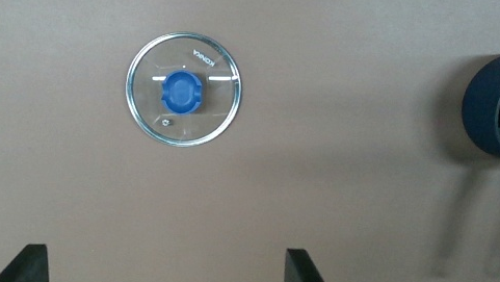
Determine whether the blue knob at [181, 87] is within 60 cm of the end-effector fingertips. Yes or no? yes
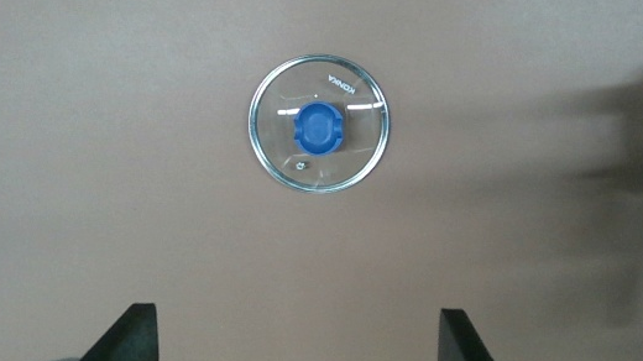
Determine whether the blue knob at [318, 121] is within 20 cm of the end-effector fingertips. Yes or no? no
